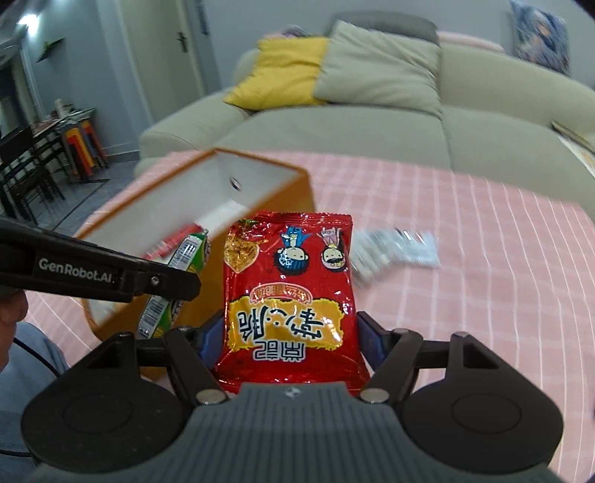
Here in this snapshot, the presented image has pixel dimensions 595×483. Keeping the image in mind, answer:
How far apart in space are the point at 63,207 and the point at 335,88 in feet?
7.935

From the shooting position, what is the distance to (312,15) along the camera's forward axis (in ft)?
3.362

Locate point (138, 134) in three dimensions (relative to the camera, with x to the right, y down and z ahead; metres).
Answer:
(-1.376, -1.031, 2.031)

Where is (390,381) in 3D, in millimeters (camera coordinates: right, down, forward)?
(24, 33, 62)

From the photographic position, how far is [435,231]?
382 millimetres

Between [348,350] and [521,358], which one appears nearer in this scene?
[348,350]

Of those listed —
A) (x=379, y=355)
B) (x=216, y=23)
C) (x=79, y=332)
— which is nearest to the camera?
(x=379, y=355)

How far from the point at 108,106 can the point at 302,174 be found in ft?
8.503

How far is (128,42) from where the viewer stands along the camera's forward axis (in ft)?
5.085

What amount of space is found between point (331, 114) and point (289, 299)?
0.829 metres

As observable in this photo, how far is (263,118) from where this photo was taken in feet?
2.967

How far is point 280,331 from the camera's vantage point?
0.121 m

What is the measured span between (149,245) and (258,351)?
0.385 meters

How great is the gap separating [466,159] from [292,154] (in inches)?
16.59

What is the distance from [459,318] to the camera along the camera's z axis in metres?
0.272

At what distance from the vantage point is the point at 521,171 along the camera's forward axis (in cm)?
48.0

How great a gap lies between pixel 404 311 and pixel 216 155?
38.3 centimetres

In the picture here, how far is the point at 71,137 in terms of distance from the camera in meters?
1.780

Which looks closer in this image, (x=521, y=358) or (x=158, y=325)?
(x=158, y=325)

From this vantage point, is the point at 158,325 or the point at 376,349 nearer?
the point at 376,349

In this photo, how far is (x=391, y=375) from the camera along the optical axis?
0.212ft

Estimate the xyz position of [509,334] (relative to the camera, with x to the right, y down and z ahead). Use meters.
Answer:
(0.247, 0.097, 0.240)

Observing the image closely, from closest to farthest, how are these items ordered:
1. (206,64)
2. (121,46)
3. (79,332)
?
(79,332) < (121,46) < (206,64)
